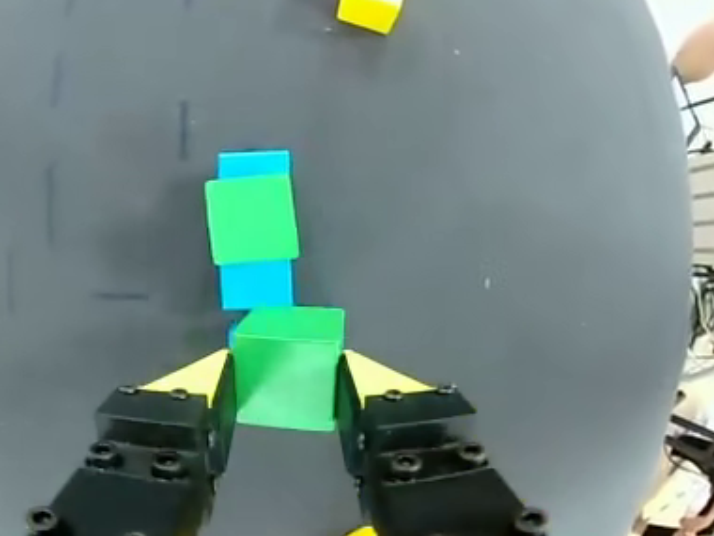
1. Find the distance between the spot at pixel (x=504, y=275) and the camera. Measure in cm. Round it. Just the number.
21
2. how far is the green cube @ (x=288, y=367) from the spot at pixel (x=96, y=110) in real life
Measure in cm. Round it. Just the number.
18
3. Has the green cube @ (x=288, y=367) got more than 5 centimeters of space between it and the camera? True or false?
True.
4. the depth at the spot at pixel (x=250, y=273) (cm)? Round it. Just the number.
16
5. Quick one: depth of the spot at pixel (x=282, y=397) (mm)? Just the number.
111
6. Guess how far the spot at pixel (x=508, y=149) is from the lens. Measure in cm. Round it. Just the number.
21
